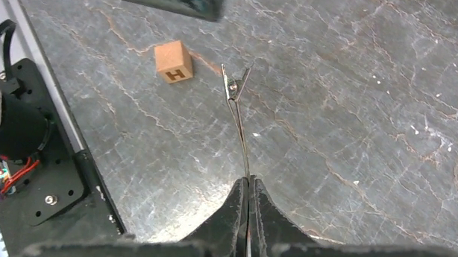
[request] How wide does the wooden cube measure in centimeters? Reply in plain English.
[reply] 3.6 cm, roughly.
